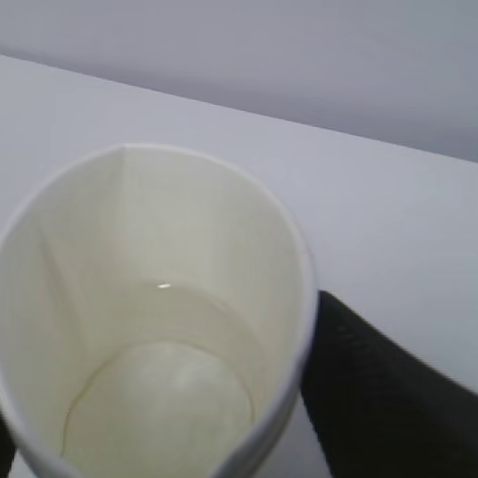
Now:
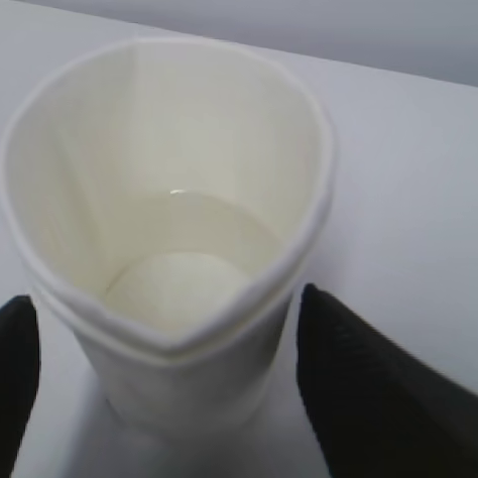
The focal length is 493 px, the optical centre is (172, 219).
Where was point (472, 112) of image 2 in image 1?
[453, 187]
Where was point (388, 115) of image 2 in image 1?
[371, 188]
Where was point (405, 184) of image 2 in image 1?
[388, 261]
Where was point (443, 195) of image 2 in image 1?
[424, 274]
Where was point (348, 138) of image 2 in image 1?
[332, 211]
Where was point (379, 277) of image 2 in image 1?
hidden
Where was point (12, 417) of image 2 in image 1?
on the gripper
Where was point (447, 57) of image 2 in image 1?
[428, 129]
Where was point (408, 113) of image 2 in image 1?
[391, 186]
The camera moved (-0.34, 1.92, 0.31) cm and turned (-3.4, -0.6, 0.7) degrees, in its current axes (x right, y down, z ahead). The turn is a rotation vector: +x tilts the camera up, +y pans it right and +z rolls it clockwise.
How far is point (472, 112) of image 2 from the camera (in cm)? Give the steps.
Same point in image 1: (453, 187)
Lens distortion: small
Without the rotation = (453, 187) rotated by (3.4, 0.6, -0.7) degrees = (461, 154)
Parallax in y = 154 - 112 = 42 px
Pixels from centre = 154 - 219 = -65 px
Depth = (focal length × move down - pixels from centre × move ahead) / parallax = (493 × 1.92 - (-65) × 0.31) / 42 = (946.56 - (-20.15)) / 42 = 966.71 / 42 = 23.0 cm
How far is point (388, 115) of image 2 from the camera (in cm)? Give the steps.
Same point in image 1: (371, 188)
Lens distortion: small
Without the rotation = (371, 188) rotated by (3.4, 0.6, -0.7) degrees = (378, 156)
Parallax in y = 156 - 115 = 41 px
Pixels from centre = 156 - 219 = -63 px
Depth = (focal length × move down - pixels from centre × move ahead) / parallax = (493 × 1.92 - (-63) × 0.31) / 41 = (946.56 - (-19.53)) / 41 = 966.09 / 41 = 23.6 cm
